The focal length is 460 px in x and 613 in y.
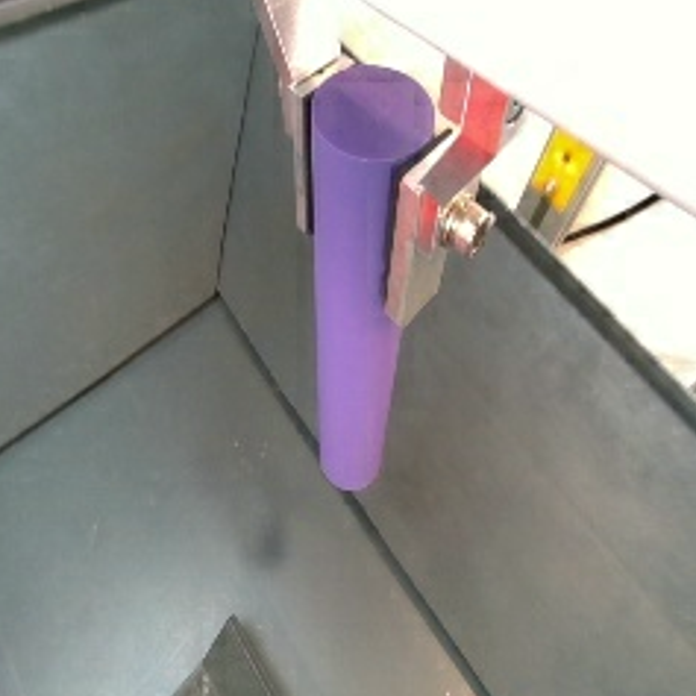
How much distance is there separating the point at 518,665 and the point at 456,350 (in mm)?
176

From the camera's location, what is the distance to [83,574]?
345mm

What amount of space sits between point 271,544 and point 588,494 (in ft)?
0.783

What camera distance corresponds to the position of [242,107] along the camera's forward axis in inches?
17.67

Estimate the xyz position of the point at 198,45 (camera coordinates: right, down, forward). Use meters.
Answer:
(-0.139, -0.210, 0.417)

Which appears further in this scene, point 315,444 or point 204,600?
point 315,444

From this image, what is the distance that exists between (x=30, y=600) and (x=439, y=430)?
32.2cm

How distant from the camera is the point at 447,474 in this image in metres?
0.358

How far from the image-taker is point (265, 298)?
43.1 cm

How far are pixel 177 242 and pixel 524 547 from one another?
355mm

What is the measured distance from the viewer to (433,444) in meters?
0.363

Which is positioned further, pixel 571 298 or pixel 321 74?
pixel 571 298

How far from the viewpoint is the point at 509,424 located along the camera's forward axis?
0.340 meters

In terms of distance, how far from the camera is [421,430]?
0.367 meters

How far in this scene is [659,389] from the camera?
30.1 cm

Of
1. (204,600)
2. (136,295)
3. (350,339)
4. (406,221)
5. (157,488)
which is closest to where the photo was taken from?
(406,221)

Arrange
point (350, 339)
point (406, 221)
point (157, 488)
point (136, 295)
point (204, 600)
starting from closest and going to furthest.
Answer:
point (406, 221) < point (350, 339) < point (204, 600) < point (157, 488) < point (136, 295)

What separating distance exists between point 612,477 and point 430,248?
0.260 meters

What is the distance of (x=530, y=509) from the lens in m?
0.333

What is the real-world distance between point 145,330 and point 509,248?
1.056 ft

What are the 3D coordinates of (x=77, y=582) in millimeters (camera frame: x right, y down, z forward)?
(-206, 134, 342)

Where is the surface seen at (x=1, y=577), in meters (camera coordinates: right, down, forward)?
(-0.261, 0.130, 0.336)

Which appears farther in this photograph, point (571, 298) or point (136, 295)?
point (136, 295)
